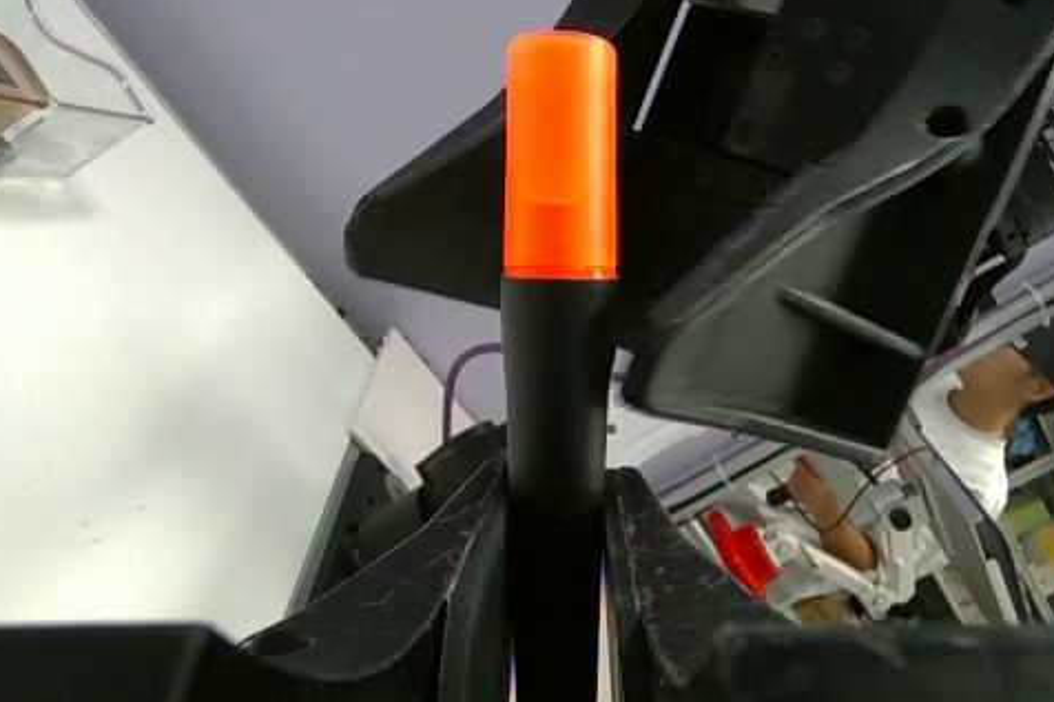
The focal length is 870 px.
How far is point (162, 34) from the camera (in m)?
0.669
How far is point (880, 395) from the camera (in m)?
0.172
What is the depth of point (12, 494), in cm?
35.3
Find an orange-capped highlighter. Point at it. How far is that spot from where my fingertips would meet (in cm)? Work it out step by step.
Where the fingertips would meet: at (561, 479), depth ≈ 14.9 cm
Orange-capped highlighter: at (561, 83), depth ≈ 11.1 cm
Forward = object depth - fingertip depth = 11.1 - 14.9 = -3.8 cm
Right of the fingertips ≈ 0.1 cm
Down from the fingertips ≈ -5.5 cm
Straight-line distance = sqrt(forward^2 + right^2 + down^2) = sqrt((-3.8)^2 + 0.1^2 + (-5.5)^2) = 6.7 cm
